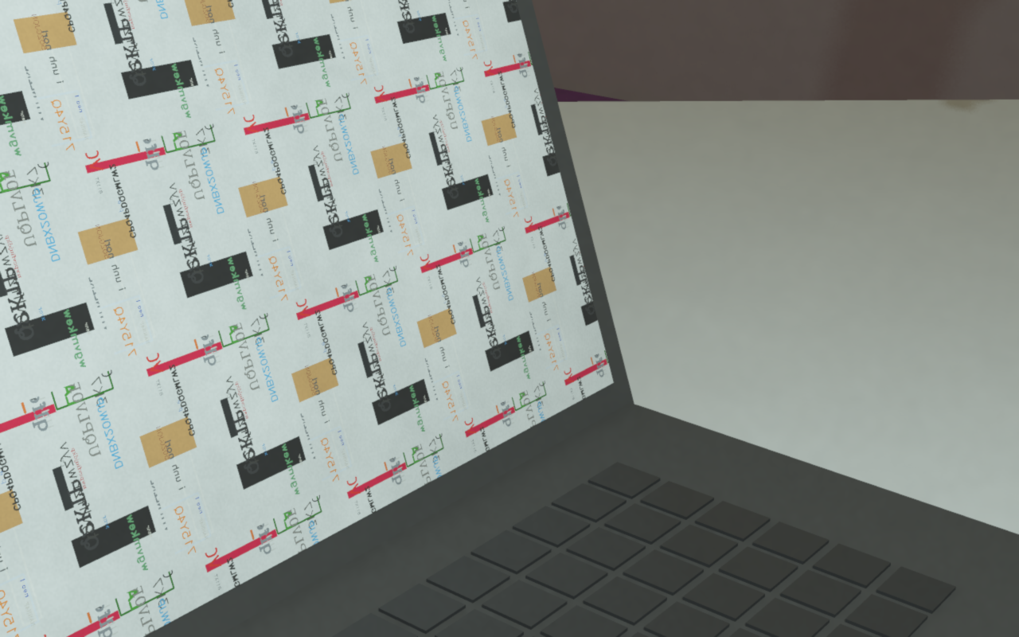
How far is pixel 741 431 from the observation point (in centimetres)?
52.7

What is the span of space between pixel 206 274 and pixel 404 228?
74mm

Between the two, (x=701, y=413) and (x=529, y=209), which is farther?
(x=701, y=413)

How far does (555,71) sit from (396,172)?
346.5 cm

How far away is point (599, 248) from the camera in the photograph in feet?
2.32

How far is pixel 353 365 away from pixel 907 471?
198 mm

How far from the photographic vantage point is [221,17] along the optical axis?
398mm

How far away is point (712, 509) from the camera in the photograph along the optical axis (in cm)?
44.7

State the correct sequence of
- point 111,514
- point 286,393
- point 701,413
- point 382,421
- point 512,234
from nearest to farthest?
point 111,514 → point 286,393 → point 382,421 → point 512,234 → point 701,413

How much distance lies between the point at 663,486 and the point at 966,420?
0.478 ft

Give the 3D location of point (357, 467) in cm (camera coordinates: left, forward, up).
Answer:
(4.2, 41.8, -4.1)

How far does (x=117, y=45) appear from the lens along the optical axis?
372 millimetres

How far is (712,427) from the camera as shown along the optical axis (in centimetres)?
52.9

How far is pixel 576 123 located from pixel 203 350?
56.9 centimetres

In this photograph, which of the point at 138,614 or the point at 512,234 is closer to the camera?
the point at 138,614

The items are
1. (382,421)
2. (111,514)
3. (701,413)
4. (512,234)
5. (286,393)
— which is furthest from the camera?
(701,413)

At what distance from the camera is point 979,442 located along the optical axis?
527 millimetres

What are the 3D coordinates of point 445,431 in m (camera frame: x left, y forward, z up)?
(0.019, 0.446, -0.033)

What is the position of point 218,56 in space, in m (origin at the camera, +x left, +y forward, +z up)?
(0.076, 0.396, 0.069)

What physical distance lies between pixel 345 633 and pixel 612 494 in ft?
0.35

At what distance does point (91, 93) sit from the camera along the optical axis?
1.198 feet

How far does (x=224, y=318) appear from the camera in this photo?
1.275 feet
